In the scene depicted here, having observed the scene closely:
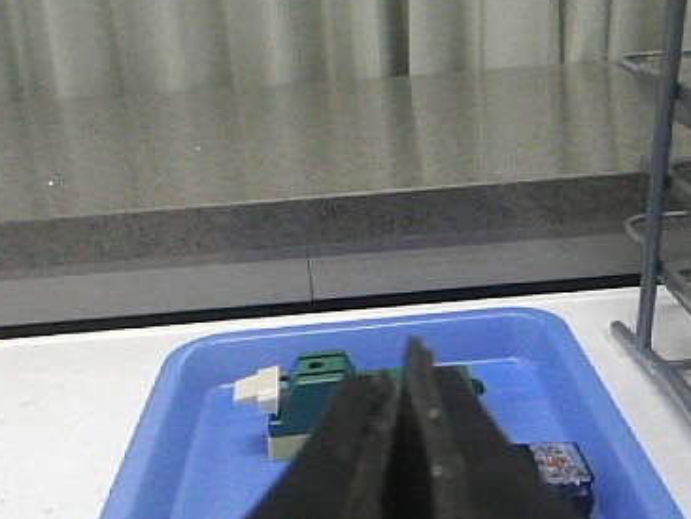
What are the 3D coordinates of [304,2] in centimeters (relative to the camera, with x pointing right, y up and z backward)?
(-5.8, 36.5, -130.7)

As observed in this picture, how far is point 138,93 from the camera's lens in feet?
4.41

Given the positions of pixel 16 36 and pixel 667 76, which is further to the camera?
pixel 16 36

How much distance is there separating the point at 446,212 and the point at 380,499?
2.077ft

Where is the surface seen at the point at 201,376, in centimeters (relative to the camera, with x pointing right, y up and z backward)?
(-9.4, -7.7, -61.9)

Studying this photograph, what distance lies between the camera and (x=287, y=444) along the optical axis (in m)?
0.53

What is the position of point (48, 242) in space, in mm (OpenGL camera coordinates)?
(-226, 14, -724)

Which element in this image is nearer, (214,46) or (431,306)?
(431,306)

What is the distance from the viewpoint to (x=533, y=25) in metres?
1.28

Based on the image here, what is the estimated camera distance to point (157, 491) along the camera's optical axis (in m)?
0.49

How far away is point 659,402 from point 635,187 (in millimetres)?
209

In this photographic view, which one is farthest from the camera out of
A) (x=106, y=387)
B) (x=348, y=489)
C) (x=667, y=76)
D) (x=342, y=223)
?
(x=342, y=223)

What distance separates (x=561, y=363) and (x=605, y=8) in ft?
2.82

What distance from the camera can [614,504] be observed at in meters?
0.45

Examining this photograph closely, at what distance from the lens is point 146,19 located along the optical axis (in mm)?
1312

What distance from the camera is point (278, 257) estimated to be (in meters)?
0.73

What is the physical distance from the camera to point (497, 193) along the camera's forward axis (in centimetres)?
71.1

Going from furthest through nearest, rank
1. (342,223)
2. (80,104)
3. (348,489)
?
(80,104)
(342,223)
(348,489)

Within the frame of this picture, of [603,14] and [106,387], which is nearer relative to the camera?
[106,387]

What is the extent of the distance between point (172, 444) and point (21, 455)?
105mm

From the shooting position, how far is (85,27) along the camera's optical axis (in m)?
1.32

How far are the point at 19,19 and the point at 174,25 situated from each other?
223mm

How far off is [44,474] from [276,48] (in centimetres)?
85.9
